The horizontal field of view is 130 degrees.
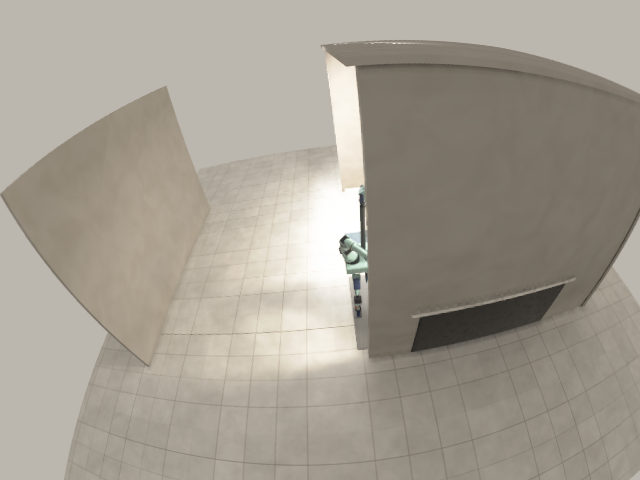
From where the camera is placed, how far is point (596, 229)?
164.2 centimetres

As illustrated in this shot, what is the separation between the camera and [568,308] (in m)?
2.486

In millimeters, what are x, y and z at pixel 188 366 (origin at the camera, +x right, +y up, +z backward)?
(-1540, -1481, -2816)

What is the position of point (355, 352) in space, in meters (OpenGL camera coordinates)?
(0.372, -1.178, -2.770)

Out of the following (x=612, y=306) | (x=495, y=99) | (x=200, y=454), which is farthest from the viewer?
(x=612, y=306)

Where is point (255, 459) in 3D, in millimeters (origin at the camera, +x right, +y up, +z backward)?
(-595, -2023, -1992)

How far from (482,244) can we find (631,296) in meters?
3.697

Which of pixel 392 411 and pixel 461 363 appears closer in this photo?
pixel 392 411

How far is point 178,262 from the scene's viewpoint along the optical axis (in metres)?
3.970

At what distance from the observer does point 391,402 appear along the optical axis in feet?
7.524

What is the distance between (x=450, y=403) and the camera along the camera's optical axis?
7.077 feet

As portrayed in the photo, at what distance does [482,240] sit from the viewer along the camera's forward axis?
1675 mm

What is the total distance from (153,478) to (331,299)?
9.728 feet

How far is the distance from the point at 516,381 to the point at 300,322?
2.507 meters

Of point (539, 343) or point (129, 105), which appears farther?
point (129, 105)

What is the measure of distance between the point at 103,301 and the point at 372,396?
2.900 metres

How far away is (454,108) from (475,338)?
247.1cm

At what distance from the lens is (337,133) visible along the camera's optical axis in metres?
4.396

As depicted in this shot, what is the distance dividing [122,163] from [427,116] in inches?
132.51

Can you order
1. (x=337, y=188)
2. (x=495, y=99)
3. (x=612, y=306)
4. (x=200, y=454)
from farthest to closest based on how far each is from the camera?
(x=337, y=188)
(x=612, y=306)
(x=200, y=454)
(x=495, y=99)

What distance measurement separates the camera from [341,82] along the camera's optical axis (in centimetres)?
383.3

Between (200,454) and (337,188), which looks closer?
(200,454)

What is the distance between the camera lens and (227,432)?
2.210 m
